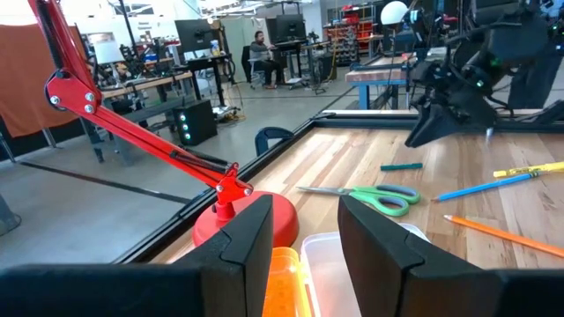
I'd like the distance from the camera to the spot at (135,234). Answer in m. Roughly is fine. Answer in JSON.
Answer:
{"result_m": 2.2}
Depth reading at the spot at (189,182), in m? Roughly is fine. Answer in JSON.
Answer:
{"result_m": 3.0}
How far does the camera sit from the spot at (159,216), in m? Roughly is fine. Answer in JSON.
Answer:
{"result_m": 2.4}
Give the depth of the spot at (30,245) relative to the camera. Answer in m. Roughly is fine. Answer in JSON.
Answer:
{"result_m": 2.3}
i need the depth for the spot at (194,241)
Answer in m. Roughly is fine. Answer in JSON.
Answer:
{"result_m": 0.4}
How far does the camera sit from the spot at (77,158), in m? Roughly is fine. Answer in JSON.
Answer:
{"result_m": 4.3}
Where along the depth axis is the spot at (374,84), counting from the camera, in m? Roughly is fine. Answer in JSON.
Answer:
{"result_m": 1.8}
